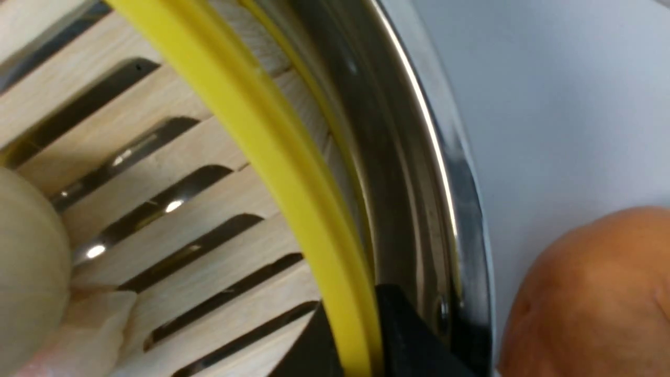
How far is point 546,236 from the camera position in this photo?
0.15 m

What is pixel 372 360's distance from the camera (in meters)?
0.08

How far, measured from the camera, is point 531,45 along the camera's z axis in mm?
147

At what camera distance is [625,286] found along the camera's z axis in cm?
10.9

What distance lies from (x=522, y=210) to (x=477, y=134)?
0.03 m

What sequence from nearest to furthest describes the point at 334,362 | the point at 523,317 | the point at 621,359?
the point at 334,362 < the point at 621,359 < the point at 523,317

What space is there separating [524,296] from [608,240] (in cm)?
2.8

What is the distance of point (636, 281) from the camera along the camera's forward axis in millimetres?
108

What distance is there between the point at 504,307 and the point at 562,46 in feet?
0.27

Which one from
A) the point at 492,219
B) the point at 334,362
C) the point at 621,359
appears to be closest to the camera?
the point at 334,362

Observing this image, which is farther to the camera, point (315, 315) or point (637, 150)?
point (637, 150)

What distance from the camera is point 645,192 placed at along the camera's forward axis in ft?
0.46

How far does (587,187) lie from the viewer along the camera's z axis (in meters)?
0.14

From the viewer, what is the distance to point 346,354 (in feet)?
0.26

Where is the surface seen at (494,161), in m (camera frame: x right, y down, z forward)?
(0.048, -0.012, 0.151)

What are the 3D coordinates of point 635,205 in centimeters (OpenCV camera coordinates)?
(8.6, 0.2, 14.2)

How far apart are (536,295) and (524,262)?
2.4 centimetres

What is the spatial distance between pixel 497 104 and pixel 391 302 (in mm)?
79

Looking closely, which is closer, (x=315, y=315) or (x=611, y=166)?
(x=315, y=315)

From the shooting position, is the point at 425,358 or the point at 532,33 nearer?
the point at 425,358

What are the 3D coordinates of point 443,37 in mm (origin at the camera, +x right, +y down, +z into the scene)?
(31, -50, 150)

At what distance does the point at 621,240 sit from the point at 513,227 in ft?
0.13

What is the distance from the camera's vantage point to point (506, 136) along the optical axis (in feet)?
0.49
